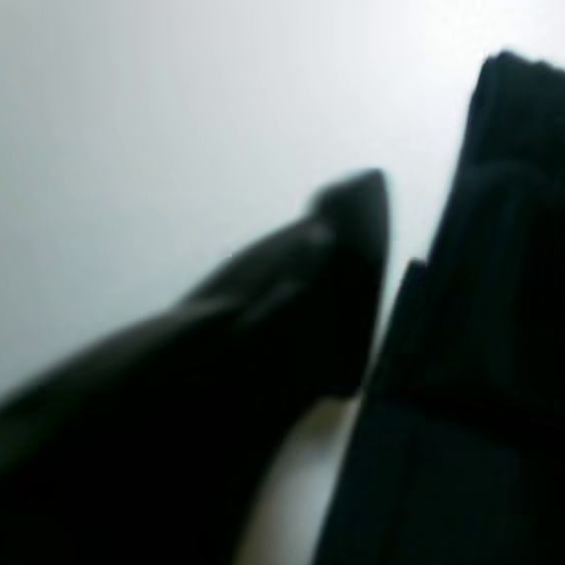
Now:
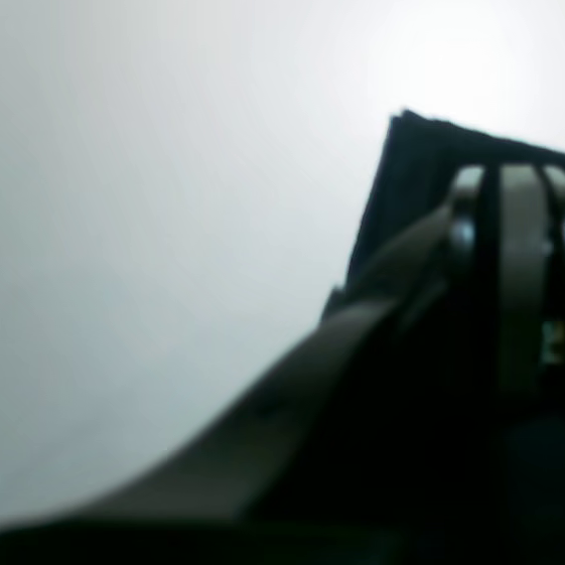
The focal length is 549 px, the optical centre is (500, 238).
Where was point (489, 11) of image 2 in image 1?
out of view
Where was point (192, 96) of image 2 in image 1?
[227, 29]
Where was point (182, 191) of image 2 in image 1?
[216, 145]
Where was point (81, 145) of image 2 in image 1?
[95, 85]
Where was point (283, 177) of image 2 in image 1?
[334, 132]
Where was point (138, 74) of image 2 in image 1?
[162, 0]
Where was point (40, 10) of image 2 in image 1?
out of view
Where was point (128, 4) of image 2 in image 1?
out of view
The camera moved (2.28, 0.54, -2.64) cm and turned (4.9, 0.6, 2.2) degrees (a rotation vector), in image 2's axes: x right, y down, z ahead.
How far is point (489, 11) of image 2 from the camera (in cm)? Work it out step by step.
Same point in image 1: out of view, so can't triangulate
Depth by eye ≈ 20.1 cm
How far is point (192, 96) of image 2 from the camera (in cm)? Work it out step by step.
Same point in image 1: (227, 29)
Lens distortion: small
Without the rotation = (227, 29) rotated by (-4.9, -0.6, -2.2) degrees = (221, 91)
Shift in x = 221 - 192 = 29 px
Pixels from centre = 221 - 500 = -279 px
Depth = (focal length · move right - pixels from centre · move ahead) / shift = (549 · 2.28 - (-279) · (-2.64)) / 29 = (1251.72 - 736.56) / 29 = 515.16 / 29 = 17.8 cm
